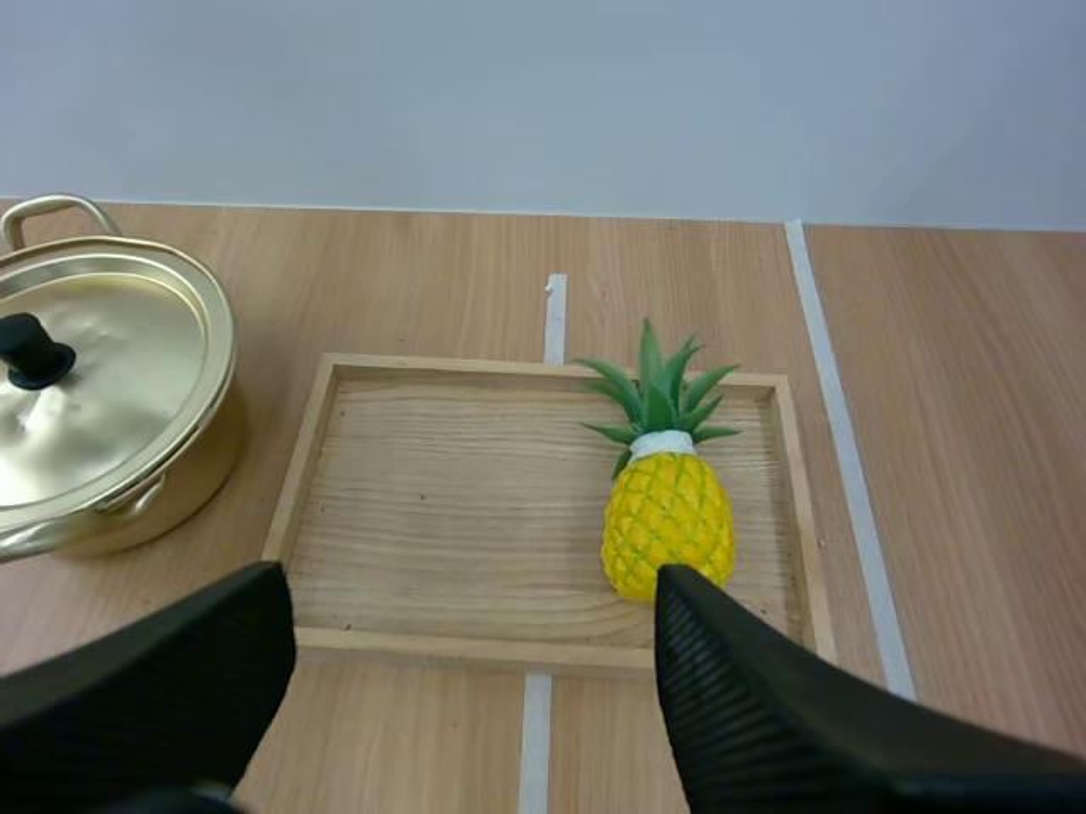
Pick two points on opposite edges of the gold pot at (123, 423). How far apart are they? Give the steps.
Real size ≈ 16.3 cm
Edges: (121, 236), (121, 548)
Size in pixels = 548 - 236 = 312 px
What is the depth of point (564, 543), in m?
0.326
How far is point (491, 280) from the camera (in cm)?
43.2
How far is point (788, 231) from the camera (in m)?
0.456
